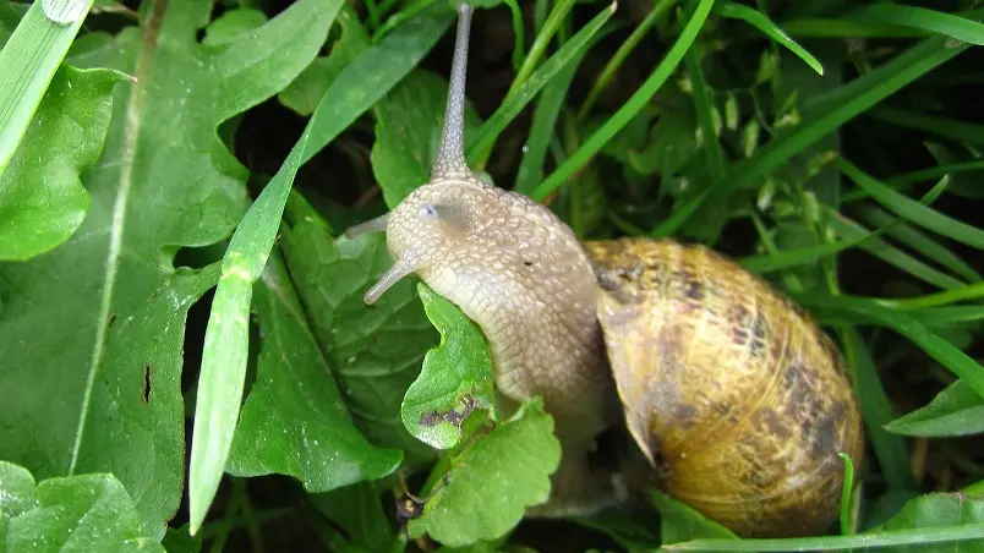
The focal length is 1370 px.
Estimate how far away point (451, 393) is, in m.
0.115
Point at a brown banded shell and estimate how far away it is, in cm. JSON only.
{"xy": [726, 385], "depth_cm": 12.7}
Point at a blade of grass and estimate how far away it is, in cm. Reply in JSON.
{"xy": [233, 338], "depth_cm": 10.7}
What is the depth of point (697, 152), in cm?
14.1
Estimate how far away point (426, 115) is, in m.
0.135
